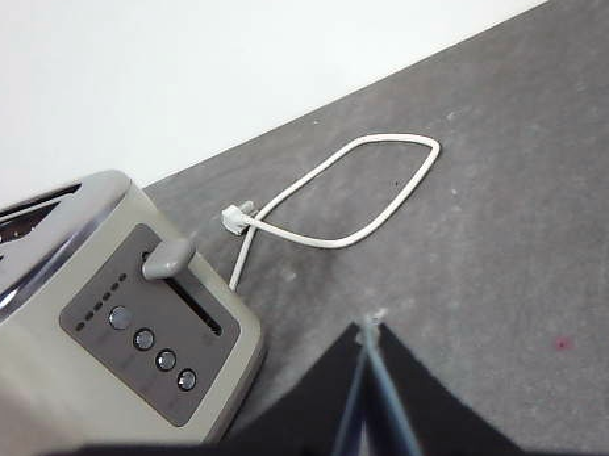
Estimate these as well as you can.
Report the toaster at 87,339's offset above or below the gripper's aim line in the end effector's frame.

down 11.1cm

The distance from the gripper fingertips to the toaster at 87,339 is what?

26.0cm

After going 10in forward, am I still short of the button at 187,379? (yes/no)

no

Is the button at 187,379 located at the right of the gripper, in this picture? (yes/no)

no

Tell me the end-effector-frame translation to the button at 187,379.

left 12.1cm / down 16.1cm / forward 20.3cm

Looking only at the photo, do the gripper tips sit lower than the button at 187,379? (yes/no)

no

